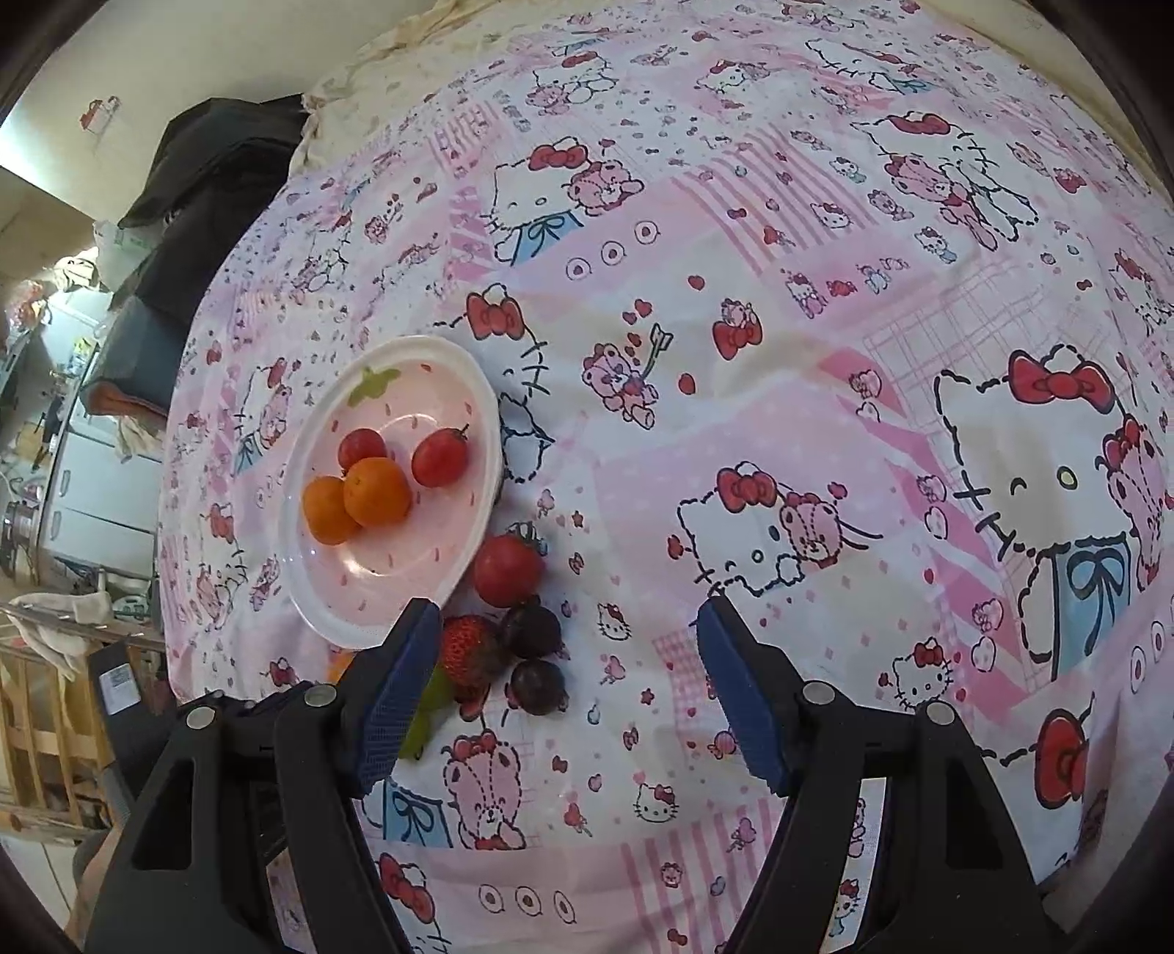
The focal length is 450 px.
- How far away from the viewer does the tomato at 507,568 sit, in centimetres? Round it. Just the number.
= 20
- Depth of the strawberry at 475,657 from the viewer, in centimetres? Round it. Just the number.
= 19
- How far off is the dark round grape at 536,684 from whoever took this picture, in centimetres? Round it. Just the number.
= 18
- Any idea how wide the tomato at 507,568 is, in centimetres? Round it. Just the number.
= 3
